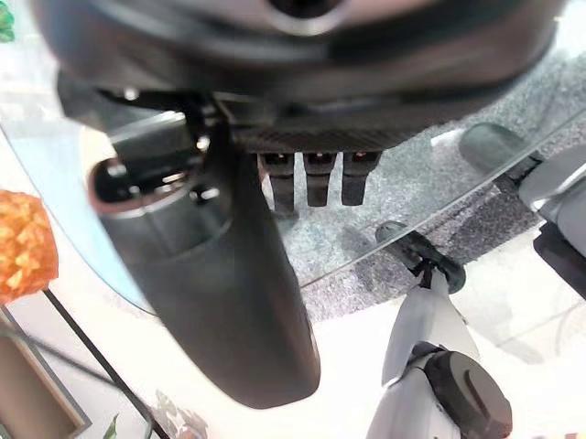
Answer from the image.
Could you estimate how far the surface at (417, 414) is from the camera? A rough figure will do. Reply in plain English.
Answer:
Close to 22 centimetres.
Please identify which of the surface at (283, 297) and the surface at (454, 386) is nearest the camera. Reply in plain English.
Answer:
The closer one is the surface at (283, 297).
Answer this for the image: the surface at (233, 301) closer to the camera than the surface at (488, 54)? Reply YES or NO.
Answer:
NO
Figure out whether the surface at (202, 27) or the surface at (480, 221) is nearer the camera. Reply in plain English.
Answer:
Closer: the surface at (202, 27)
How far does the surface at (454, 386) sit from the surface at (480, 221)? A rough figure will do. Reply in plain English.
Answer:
It's about 44 centimetres.
